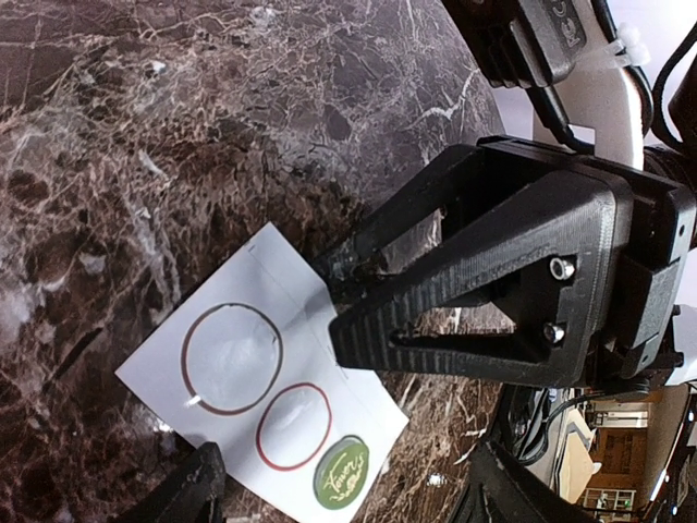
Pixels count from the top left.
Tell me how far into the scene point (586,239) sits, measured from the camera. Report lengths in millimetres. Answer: Maybe 79 mm.
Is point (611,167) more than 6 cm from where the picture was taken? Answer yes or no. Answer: yes
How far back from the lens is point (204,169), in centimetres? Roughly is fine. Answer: 10 cm from the camera.
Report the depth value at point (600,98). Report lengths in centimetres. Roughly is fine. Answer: Depth: 9 cm.
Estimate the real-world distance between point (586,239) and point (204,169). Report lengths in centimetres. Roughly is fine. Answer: About 11 cm.
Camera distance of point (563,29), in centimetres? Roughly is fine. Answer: Somewhere near 8 cm.
